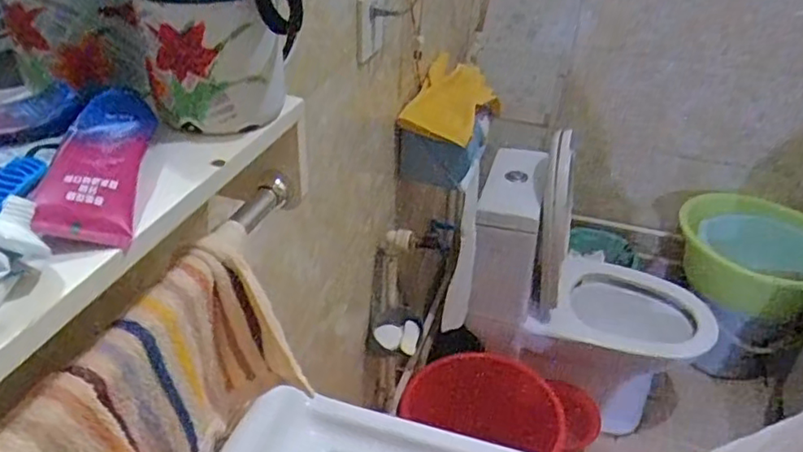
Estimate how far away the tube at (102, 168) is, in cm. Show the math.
Opposite edges: (111, 88), (78, 241)
Actual span ≈ 9.0 cm
Apparent span = √((111 - 78)² + (241 - 88)²) = 157 px
Focal length ≈ 610 px
Distance from the camera = focal length · actual span / apparent span = 610 · 9.0 / 157 = 35.0 cm
